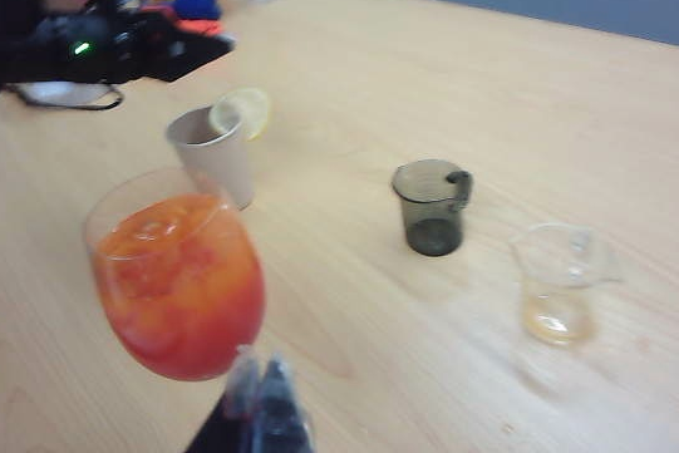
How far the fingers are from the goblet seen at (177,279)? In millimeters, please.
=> 155 mm.
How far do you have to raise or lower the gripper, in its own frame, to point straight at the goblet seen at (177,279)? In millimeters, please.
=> 91 mm down.
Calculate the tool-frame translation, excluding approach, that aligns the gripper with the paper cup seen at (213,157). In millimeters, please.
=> 91 mm to the left; 196 mm down.
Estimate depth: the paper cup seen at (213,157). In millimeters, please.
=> 520 mm.
